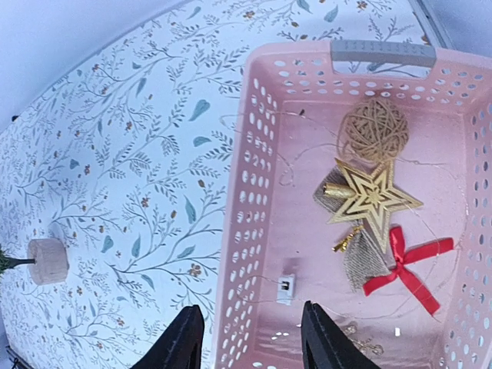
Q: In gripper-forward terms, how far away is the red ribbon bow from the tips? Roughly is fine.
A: 0.08 meters
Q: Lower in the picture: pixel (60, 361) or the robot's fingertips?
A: pixel (60, 361)
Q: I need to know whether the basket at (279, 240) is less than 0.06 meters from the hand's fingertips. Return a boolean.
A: false
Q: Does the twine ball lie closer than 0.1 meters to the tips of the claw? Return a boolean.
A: false
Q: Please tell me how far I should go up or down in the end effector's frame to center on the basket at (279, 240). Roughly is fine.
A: 0.07 meters down
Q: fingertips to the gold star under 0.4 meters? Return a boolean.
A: true
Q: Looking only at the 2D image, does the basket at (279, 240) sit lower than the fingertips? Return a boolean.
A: false
